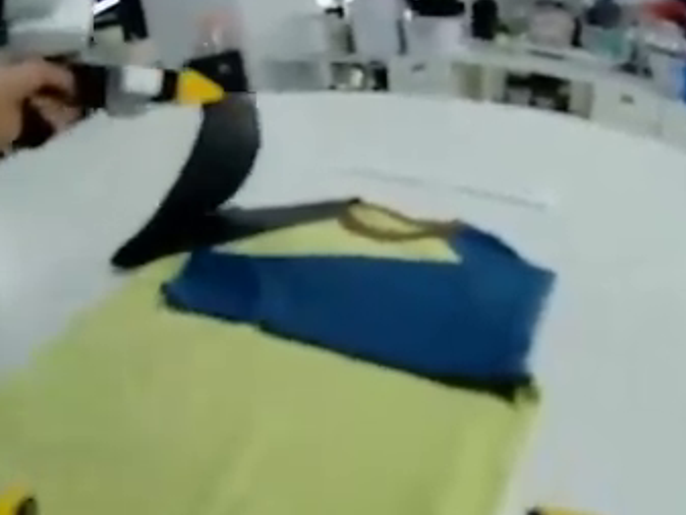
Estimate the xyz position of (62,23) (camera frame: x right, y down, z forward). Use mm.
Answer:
(-185, -175, 221)

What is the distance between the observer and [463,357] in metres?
0.27

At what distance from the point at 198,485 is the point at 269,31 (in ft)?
9.98

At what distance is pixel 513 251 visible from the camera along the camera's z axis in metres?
0.38

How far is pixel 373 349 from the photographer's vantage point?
281mm

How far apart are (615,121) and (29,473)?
8.216 ft

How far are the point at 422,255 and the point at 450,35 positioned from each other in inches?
91.39

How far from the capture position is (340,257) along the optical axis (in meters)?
0.38

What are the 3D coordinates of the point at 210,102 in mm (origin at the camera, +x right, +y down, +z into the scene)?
(-104, -131, 327)

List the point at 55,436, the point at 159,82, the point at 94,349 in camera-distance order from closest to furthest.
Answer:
the point at 55,436 → the point at 159,82 → the point at 94,349

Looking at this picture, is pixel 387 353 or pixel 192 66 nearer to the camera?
pixel 387 353

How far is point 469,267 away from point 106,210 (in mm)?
509

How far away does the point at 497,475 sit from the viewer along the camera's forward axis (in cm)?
19.5

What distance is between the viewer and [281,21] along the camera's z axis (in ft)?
9.02

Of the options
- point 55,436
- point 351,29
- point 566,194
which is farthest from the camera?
point 351,29

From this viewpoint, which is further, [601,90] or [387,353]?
[601,90]

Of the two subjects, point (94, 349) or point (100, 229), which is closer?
point (94, 349)

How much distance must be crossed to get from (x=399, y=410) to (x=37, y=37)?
34.5 centimetres

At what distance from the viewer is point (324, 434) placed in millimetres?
226

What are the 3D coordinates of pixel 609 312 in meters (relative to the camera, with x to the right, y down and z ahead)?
(0.223, 0.037, 0.304)

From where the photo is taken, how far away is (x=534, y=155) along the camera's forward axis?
0.64 metres

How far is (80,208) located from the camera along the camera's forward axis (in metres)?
0.59

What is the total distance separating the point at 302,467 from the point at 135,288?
0.26 meters
